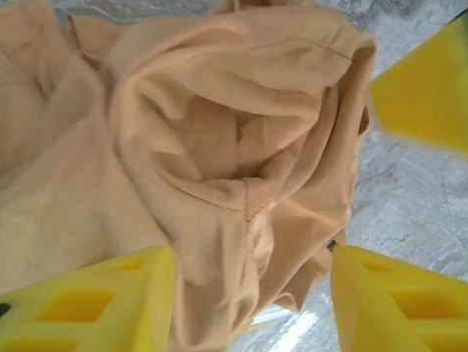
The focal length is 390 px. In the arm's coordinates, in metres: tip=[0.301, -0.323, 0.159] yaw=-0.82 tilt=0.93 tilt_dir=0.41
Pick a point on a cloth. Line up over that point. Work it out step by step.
Cloth: at (98, 141)
Spot straight below the gripper: (185, 276)
Gap right in the image ≈ -0.039 m
Gap up in the image ≈ 0.042 m
Image right, in the arm's axes = (cos(yaw), sin(yaw)) = (cos(-0.82), sin(-0.82)) = (0.682, -0.731)
Image up, in the arm's axes = (-sin(yaw), cos(yaw)) = (0.731, 0.682)
Move = gap right * image right + gap up * image up = -0.039 * (0.682, -0.731) + 0.042 * (0.731, 0.682) = (0.004, 0.057) m
Target = tip + move = (0.301, -0.323) + (0.004, 0.057) = (0.305, -0.266) m
Distance to move = sqrt(0.004^2 + 0.057^2) = 0.057 m
Lined up before moving (within 0.02 m)? 0.057 >= 0.02, so no
